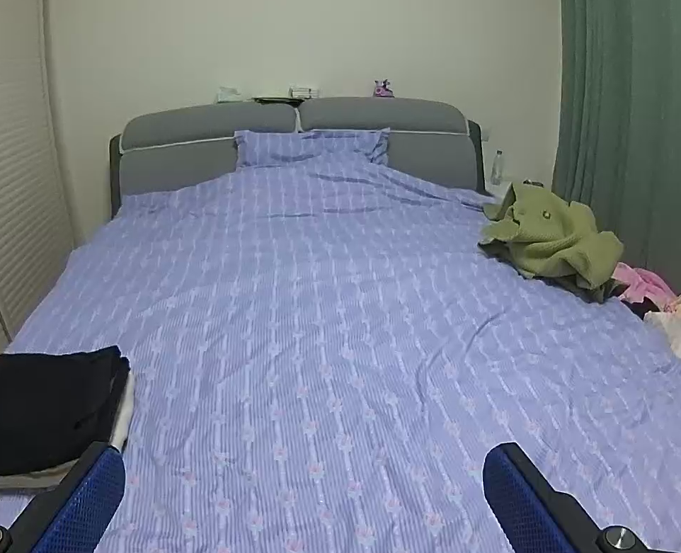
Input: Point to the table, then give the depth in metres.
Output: I can't find the table in this picture.
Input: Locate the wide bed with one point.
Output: (309, 379)
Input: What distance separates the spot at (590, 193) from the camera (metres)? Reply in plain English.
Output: It's roughly 2.04 m from the lens.
